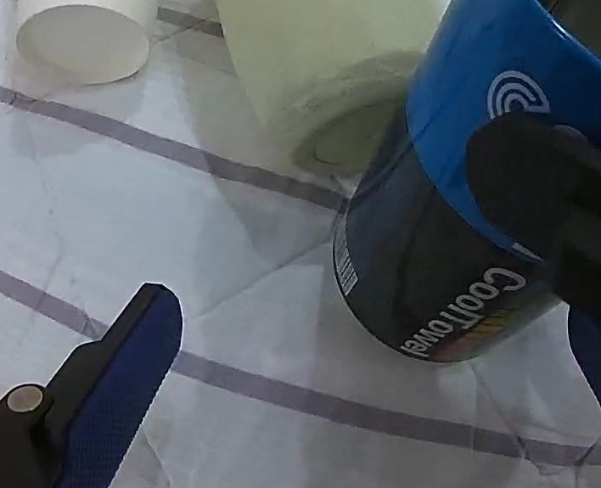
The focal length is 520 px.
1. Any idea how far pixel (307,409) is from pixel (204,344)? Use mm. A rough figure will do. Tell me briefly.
Just about 36 millimetres.
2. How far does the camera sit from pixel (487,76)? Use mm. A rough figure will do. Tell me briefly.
Estimated at 78 millimetres.
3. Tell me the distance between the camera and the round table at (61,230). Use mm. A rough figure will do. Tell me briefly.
168 millimetres or so.
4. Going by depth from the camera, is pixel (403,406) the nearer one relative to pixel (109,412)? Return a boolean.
False
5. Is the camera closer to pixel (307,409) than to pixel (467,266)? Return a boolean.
False
